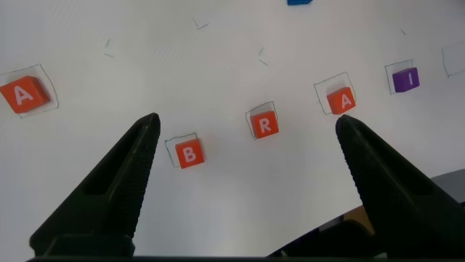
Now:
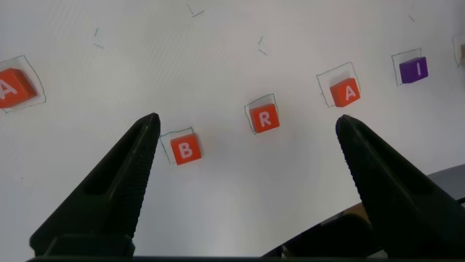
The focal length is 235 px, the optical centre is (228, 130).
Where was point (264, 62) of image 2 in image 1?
[264, 72]
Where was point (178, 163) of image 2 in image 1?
[182, 167]
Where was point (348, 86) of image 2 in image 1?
[344, 95]
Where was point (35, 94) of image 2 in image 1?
[49, 100]
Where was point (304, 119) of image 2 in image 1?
[303, 126]
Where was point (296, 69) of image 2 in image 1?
[294, 78]
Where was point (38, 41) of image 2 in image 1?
[54, 51]
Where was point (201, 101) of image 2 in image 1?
[205, 108]
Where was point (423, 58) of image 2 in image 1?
[415, 69]
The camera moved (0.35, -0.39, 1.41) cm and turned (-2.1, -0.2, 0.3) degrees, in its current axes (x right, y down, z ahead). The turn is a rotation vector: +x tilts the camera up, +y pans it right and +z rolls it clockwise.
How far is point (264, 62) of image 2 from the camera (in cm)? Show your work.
In image 1: (264, 72)
Lens distortion: small
Without the rotation = (264, 72) rotated by (2.1, 0.2, -0.3) degrees = (265, 63)
Disparity in x = 265 - 264 = 1 px, too small to triangulate
Depth ≈ 29.1 cm
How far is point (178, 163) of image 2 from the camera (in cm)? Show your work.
In image 1: (182, 167)
Lens distortion: small
Without the rotation = (182, 167) rotated by (2.1, 0.2, -0.3) degrees = (183, 158)
Disparity in x = 183 - 178 = 5 px, too small to triangulate
Depth ≈ 27.2 cm
